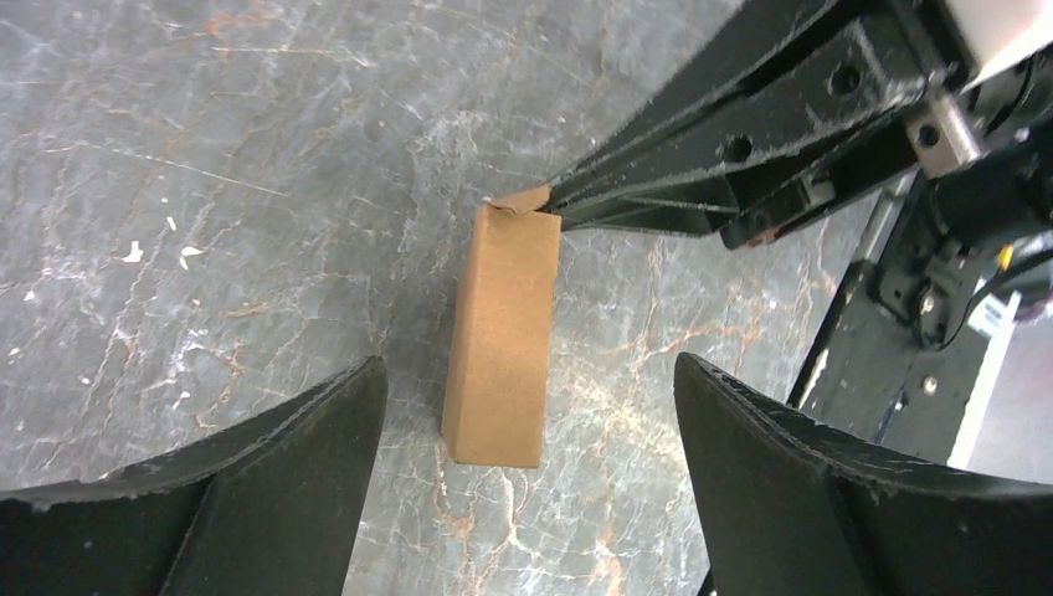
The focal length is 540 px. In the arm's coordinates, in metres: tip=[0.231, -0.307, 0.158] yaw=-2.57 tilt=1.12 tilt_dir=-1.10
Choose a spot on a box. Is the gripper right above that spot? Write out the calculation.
Box: pixel (502, 323)
Going straight down, the gripper lands at: (517, 372)
Offset right in the picture ≈ -0.006 m
Offset up in the picture ≈ 0.015 m
Picture right, in the arm's axes = (cos(yaw), sin(yaw)) = (cos(-2.57), sin(-2.57)) = (-0.841, -0.541)
Picture up, in the arm's axes = (-sin(yaw), cos(yaw)) = (0.541, -0.841)
Move = offset right * picture right + offset up * picture up = -0.006 * (-0.841, -0.541) + 0.015 * (0.541, -0.841) = (0.013, -0.009) m
Target = tip + move = (0.231, -0.307) + (0.013, -0.009) = (0.244, -0.316) m
Distance to move = sqrt(0.013^2 + (-0.009)^2) = 0.016 m
Lined up (within 0.02 m)? 0.016 < 0.02, so yes
